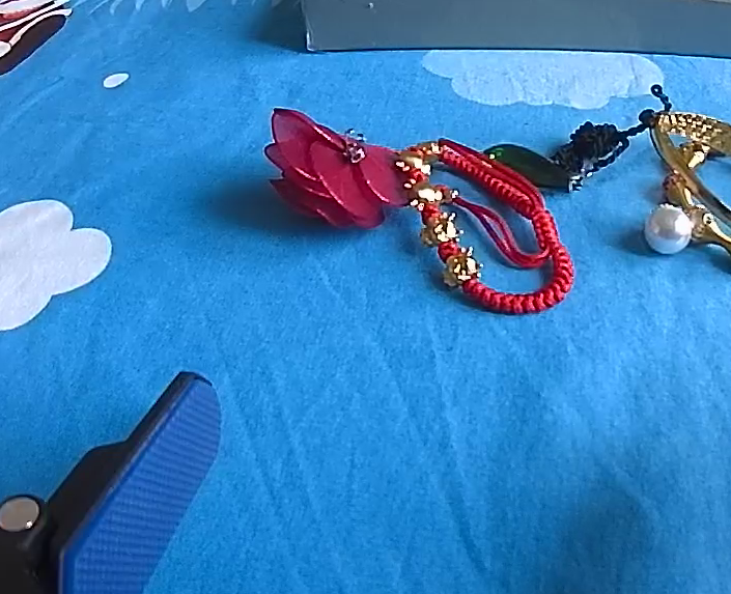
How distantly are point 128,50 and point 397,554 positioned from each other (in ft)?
0.901

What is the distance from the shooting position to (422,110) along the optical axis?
9.06 inches

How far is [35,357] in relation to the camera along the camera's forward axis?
162 mm

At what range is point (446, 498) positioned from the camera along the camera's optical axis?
12.9cm

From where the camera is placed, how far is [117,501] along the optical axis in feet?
0.278

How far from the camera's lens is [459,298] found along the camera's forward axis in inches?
6.52

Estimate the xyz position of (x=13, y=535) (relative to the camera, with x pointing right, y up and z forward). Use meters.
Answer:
(-0.048, -0.033, 0.072)

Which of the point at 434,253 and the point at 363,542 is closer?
the point at 363,542

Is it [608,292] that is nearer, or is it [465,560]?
[465,560]

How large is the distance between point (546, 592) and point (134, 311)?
12.6 cm

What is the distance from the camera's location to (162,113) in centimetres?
24.3

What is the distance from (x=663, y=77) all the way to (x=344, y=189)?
0.160 m

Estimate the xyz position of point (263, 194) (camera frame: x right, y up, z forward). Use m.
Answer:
(-0.033, 0.032, 0.203)

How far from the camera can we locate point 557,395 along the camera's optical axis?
0.142 m

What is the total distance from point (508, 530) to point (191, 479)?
62mm

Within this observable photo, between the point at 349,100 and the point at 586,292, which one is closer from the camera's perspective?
the point at 586,292

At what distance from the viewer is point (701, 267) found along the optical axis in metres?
0.163

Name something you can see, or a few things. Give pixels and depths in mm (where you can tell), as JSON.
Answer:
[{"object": "shallow grey box", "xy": [582, 21], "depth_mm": 244}, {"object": "red cord bracelet", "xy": [519, 233]}, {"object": "pearl", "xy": [667, 231], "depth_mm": 162}, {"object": "dark green pendant", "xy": [540, 166], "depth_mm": 194}]
